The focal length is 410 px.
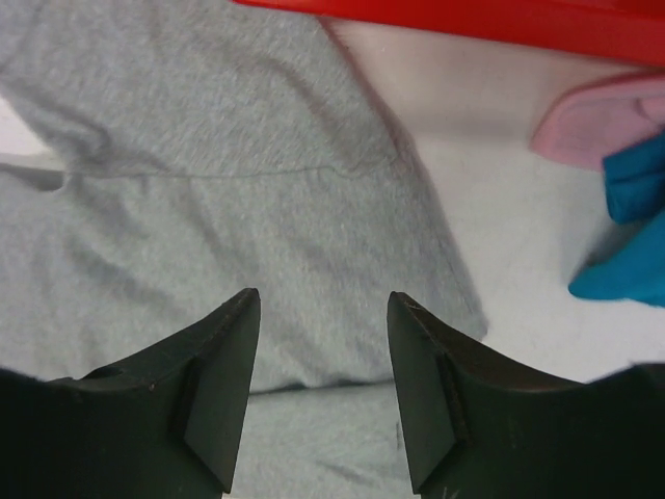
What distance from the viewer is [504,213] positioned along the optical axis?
240 mm

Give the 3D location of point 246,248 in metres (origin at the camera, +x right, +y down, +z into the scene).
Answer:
(-0.053, 0.001, 0.262)

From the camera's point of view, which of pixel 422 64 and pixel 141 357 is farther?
pixel 422 64

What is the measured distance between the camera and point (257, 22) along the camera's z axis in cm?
20.0

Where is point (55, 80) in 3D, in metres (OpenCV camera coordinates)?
(-0.149, -0.091, 0.220)

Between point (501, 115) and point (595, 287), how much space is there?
11.7cm

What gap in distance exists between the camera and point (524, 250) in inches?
9.86

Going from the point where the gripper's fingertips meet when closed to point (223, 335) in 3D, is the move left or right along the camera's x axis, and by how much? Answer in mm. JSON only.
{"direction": "left", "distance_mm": 23}

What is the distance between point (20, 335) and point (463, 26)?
0.359 metres

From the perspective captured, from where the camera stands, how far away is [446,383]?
0.250ft

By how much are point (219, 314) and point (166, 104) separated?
156mm

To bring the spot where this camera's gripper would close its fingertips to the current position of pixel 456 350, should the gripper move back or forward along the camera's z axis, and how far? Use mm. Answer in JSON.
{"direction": "back", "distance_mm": 61}

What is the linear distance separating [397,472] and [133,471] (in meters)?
0.340

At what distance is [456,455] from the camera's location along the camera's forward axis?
0.232 ft

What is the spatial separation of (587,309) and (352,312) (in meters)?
0.155

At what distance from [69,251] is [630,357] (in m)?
0.392

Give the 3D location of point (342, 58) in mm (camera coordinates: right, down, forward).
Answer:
(6, -96, 206)

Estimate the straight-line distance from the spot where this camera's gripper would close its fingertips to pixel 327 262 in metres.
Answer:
0.114

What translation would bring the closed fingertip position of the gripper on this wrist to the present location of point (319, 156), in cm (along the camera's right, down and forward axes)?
(-0.3, -7.0, 8.2)

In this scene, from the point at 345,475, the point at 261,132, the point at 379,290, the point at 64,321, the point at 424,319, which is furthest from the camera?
the point at 345,475

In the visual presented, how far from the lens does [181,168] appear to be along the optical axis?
239mm

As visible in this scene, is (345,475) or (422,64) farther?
(345,475)

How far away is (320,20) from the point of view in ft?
0.649

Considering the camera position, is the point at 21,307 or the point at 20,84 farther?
the point at 21,307

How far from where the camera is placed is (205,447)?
0.275 feet

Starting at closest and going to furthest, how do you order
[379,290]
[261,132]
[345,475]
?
[261,132] < [379,290] < [345,475]

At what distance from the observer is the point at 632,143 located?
0.699 ft
